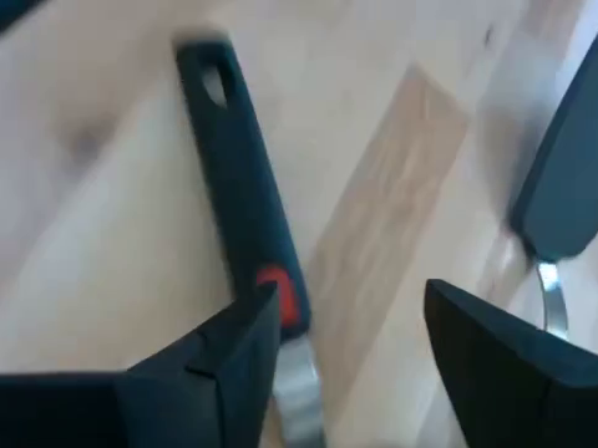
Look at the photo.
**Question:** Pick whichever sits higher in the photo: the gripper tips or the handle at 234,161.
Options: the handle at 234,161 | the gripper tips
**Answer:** the handle at 234,161

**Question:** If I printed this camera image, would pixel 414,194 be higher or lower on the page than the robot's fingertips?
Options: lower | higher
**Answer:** higher

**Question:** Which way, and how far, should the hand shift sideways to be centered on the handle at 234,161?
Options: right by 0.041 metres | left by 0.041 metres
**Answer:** left by 0.041 metres

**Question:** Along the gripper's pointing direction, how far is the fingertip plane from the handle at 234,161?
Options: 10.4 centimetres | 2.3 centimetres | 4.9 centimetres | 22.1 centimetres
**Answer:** 4.9 centimetres

